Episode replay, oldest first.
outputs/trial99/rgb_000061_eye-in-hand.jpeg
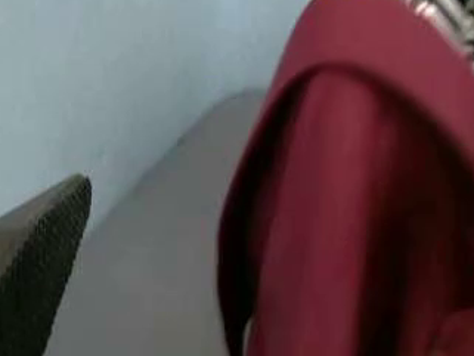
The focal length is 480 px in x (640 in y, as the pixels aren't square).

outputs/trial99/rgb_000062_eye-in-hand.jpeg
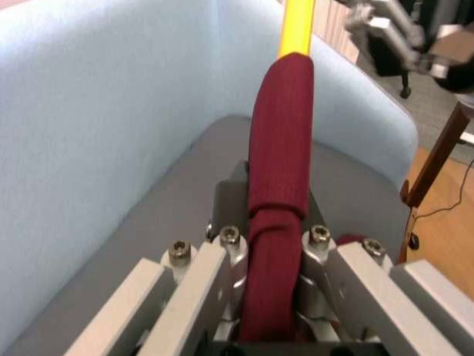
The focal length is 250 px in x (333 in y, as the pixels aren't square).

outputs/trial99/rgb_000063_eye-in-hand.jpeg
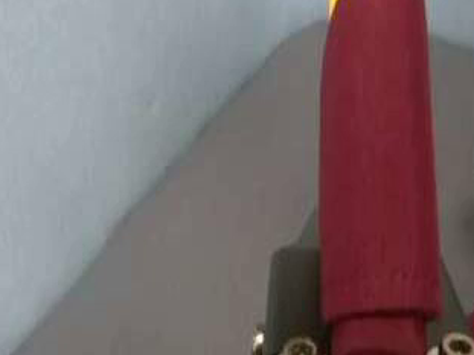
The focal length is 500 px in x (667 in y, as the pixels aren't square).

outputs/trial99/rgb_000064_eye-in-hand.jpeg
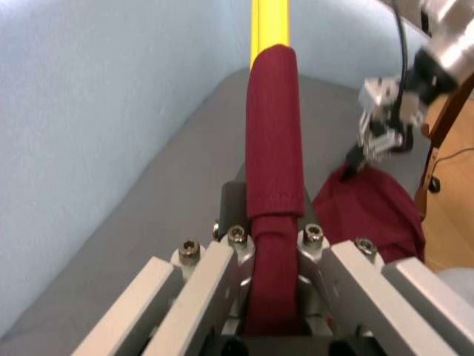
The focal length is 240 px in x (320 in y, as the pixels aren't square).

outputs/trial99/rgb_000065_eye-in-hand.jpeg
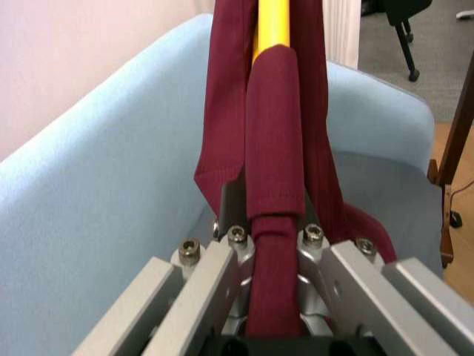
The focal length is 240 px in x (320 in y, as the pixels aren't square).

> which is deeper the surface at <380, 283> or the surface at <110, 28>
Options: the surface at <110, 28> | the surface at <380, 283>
the surface at <110, 28>
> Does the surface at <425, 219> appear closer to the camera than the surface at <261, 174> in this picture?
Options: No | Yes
No
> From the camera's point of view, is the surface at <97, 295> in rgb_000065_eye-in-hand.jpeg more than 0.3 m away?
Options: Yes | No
Yes
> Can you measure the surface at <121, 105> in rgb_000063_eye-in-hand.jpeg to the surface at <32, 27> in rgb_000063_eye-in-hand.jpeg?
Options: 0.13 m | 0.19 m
0.13 m
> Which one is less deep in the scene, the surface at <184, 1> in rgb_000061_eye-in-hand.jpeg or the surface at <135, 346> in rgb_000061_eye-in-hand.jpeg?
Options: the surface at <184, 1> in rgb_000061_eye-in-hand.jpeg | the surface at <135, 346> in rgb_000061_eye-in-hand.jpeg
the surface at <135, 346> in rgb_000061_eye-in-hand.jpeg
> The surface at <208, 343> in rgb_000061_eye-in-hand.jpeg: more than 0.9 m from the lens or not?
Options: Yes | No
No
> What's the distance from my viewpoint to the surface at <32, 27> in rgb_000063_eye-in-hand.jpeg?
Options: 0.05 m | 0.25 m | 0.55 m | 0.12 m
0.55 m
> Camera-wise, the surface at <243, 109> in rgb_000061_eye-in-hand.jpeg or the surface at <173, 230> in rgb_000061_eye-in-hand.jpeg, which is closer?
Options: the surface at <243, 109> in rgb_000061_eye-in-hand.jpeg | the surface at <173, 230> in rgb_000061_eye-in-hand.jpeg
the surface at <173, 230> in rgb_000061_eye-in-hand.jpeg
